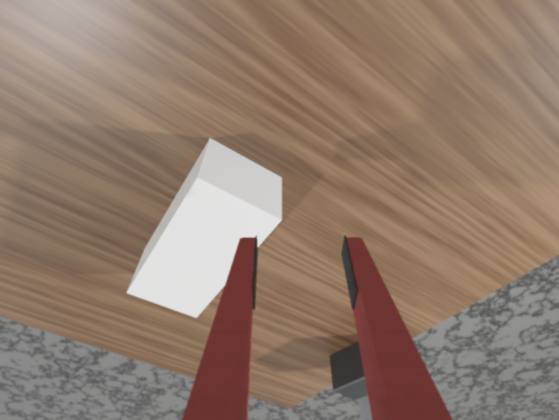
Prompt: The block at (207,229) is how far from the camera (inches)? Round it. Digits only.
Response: 7

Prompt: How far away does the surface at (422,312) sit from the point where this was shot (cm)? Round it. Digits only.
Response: 28

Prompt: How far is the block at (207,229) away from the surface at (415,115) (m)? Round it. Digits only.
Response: 0.12

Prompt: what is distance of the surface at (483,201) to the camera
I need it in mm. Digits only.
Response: 210

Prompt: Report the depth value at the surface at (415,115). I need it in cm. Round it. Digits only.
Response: 18

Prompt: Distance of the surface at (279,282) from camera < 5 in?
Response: No

